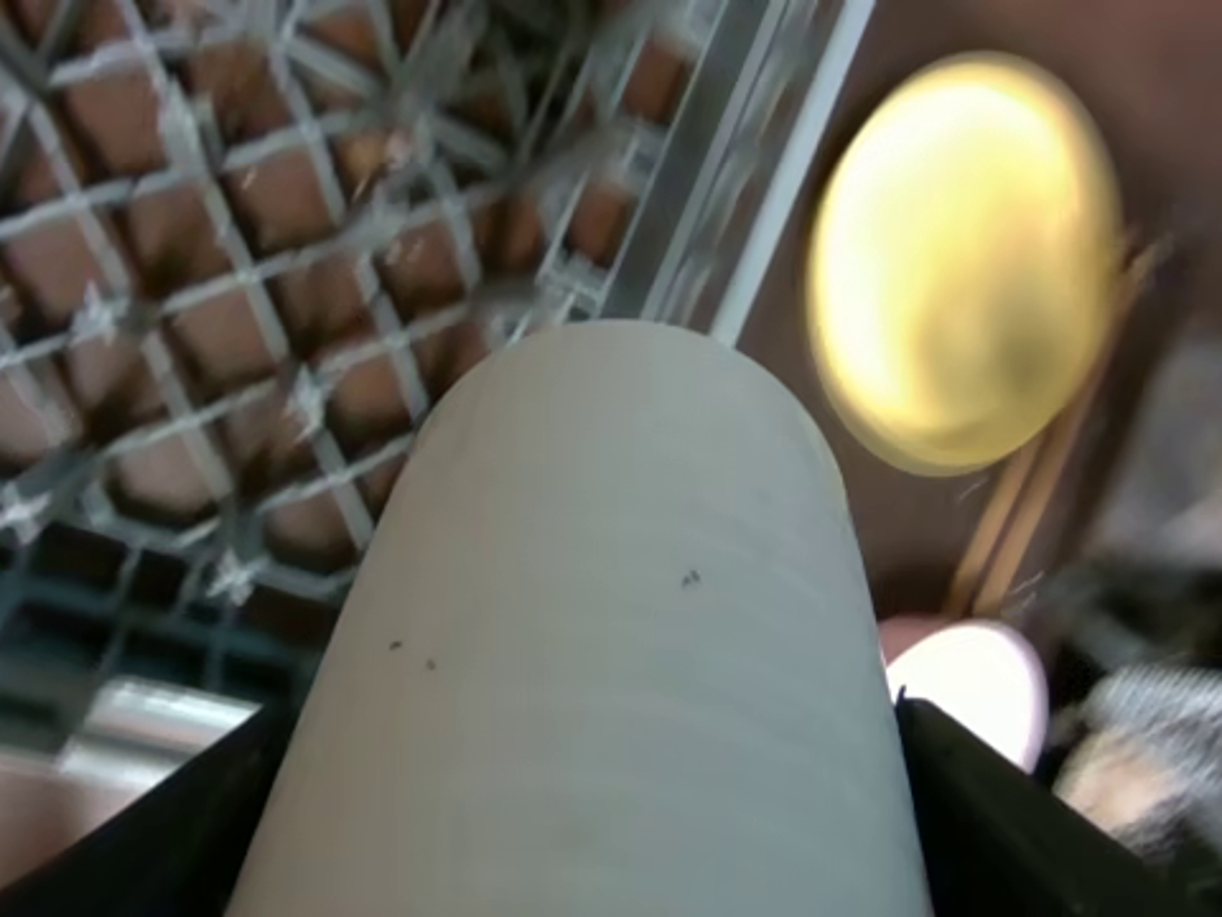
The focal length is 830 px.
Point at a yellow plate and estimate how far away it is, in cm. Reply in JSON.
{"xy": [966, 243], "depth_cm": 41.9}
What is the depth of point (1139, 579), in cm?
50.1
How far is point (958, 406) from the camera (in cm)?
43.2
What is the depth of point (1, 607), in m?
0.261
